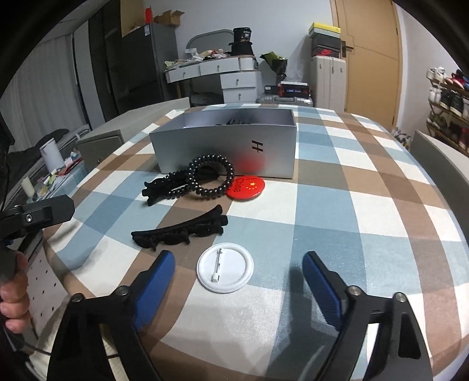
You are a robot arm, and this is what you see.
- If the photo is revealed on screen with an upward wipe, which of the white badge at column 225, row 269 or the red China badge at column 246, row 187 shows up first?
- the white badge
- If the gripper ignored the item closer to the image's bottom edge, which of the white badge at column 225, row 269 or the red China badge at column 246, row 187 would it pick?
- the red China badge
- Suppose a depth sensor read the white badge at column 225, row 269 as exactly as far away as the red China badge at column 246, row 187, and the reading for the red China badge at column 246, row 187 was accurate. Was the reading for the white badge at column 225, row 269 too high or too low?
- too high
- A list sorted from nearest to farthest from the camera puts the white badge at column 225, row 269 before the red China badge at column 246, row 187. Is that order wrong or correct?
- correct
